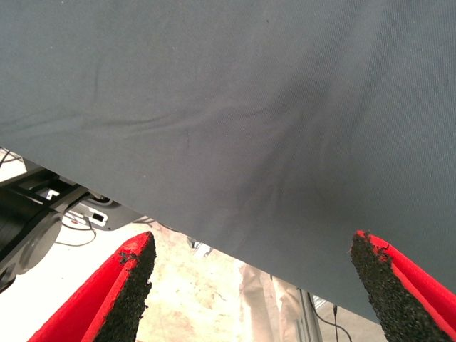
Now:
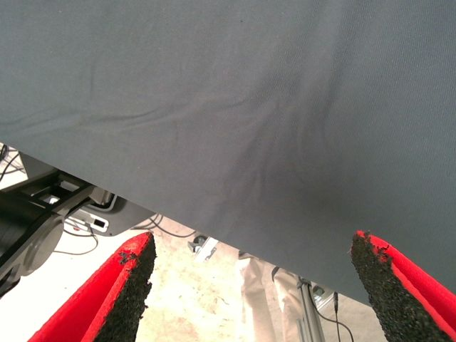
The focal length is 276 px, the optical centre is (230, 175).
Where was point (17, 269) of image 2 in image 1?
[12, 268]
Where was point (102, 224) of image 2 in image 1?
[101, 218]
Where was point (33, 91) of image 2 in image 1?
[31, 90]
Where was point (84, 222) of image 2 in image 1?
[83, 216]
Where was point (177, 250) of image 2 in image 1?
[176, 245]
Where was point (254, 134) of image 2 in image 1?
[273, 145]
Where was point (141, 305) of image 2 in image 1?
on the gripper
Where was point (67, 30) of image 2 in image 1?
[70, 23]
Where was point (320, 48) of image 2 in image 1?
[354, 54]
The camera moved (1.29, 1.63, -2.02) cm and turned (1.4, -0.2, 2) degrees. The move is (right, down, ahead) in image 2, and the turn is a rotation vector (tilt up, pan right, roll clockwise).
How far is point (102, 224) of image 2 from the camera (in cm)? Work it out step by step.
In image 1: (101, 218)
Lens distortion: small
Corrected for the turn = (101, 218) rotated by (-1.4, 0.2, -2) degrees = (103, 229)
Parallax in y = 229 − 224 = 5 px, too small to triangulate
Depth by eye ≈ 100.7 cm
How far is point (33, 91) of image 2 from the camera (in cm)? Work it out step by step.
In image 1: (31, 90)
Lens distortion: small
Corrected for the turn = (31, 90) rotated by (-1.4, 0.2, -2) degrees = (31, 104)
Parallax in y = 104 − 91 = 13 px
Pixels from centre = 104 − 175 = -71 px
Depth = (focal length × move down − pixels from centre × move ahead) ÷ parallax = (276 × 1.63 − (-71) × (-2.02)) ÷ 13 = (449.88 − 143.42) ÷ 13 = 306.46 ÷ 13 = 23.6 cm
